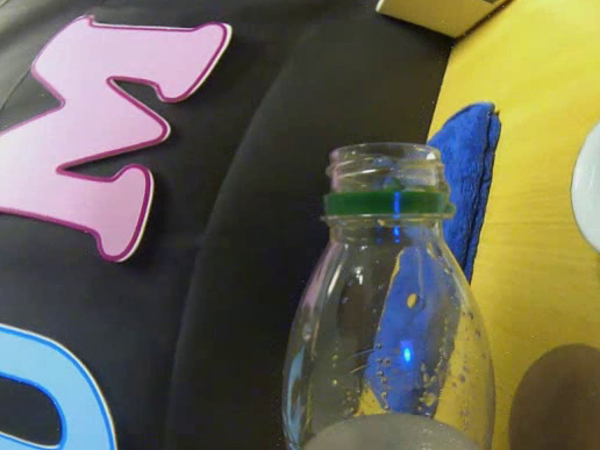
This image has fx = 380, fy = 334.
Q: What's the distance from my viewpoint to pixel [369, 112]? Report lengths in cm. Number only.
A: 46.5
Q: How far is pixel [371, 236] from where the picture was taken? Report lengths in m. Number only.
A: 0.088
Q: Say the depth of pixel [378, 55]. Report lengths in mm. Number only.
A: 486
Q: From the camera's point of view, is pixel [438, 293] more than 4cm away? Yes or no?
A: Yes.
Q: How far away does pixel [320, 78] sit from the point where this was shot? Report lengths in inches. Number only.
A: 18.0
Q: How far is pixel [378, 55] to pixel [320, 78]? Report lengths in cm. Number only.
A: 10.6
